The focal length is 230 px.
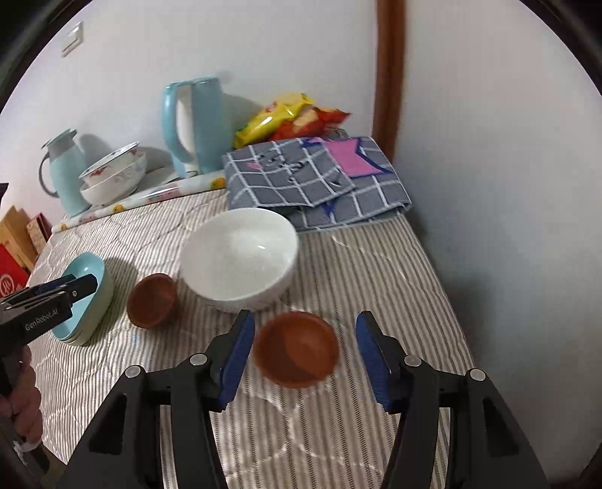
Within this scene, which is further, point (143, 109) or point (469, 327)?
point (143, 109)

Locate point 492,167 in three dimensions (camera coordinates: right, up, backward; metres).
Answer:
(0.274, 0.130, -0.239)

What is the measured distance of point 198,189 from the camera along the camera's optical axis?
382 mm

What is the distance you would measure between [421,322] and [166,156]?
66.2 cm

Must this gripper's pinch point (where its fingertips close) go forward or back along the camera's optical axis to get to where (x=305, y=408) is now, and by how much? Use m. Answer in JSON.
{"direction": "forward", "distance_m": 0.043}

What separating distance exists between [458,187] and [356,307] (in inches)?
11.63

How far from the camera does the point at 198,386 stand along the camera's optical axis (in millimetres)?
62

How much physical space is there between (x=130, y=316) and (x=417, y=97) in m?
0.615

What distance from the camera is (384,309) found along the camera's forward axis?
0.236 meters

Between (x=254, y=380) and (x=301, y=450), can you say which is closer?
(x=301, y=450)

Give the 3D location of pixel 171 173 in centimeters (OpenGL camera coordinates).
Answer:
(-32.6, 20.0, -46.7)

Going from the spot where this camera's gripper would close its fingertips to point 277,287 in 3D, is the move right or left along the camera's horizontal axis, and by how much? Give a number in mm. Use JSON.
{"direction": "left", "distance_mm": 25}

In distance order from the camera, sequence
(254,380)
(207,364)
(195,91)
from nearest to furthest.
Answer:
(207,364), (254,380), (195,91)

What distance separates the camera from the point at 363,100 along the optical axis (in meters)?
0.482

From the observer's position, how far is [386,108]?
46.6 centimetres

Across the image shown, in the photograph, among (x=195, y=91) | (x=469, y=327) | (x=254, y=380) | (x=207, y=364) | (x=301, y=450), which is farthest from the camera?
(x=469, y=327)

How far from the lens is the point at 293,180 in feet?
1.107

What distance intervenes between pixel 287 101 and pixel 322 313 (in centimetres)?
40.4

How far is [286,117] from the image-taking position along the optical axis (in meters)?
0.392

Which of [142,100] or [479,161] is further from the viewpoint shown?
[142,100]

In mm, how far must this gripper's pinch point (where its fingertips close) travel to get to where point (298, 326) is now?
81

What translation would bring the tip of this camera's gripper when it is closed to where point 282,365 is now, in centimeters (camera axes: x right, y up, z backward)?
(-2.1, -5.9, -5.9)

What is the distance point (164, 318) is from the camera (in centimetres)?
20.1

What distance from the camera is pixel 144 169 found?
0.421 meters

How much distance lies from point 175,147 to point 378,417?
457 mm

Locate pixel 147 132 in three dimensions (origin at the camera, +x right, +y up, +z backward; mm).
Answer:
(-408, 321, -431)

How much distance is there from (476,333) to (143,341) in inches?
20.03
